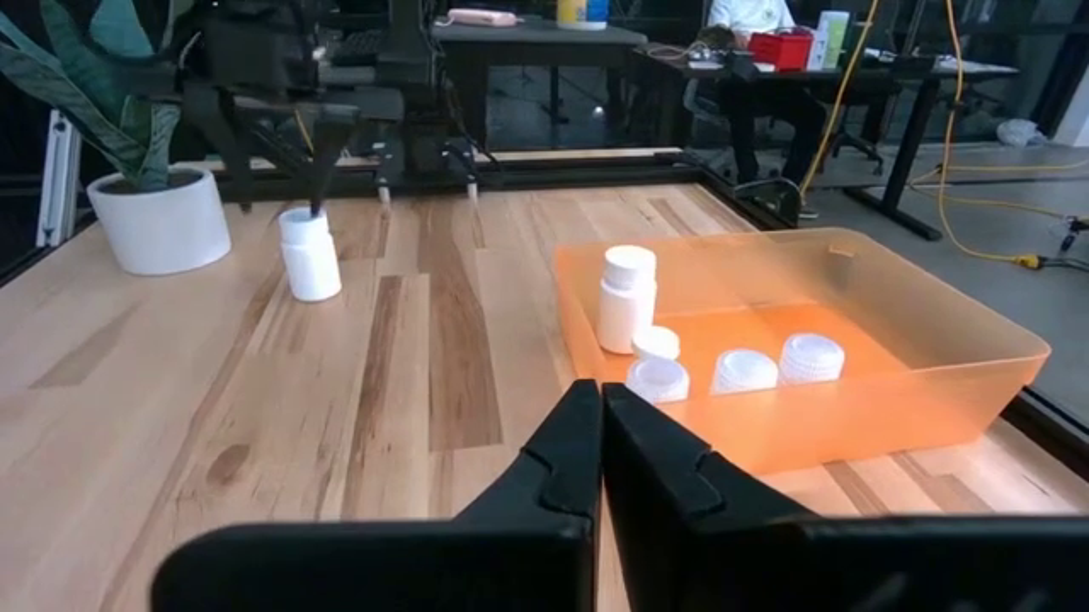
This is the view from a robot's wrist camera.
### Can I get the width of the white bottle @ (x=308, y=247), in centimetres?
My estimate is 3.8 centimetres.

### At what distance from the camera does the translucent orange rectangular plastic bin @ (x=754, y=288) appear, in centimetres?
I'd say 45.9 centimetres.

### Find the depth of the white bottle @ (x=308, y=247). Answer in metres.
Estimated at 0.444 metres.

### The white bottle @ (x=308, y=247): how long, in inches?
Probably 3.1 inches.

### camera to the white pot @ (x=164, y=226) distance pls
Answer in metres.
It's about 0.478 metres away.

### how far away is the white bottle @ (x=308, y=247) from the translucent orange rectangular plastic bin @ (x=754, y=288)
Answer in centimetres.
That's roughly 36.7 centimetres.

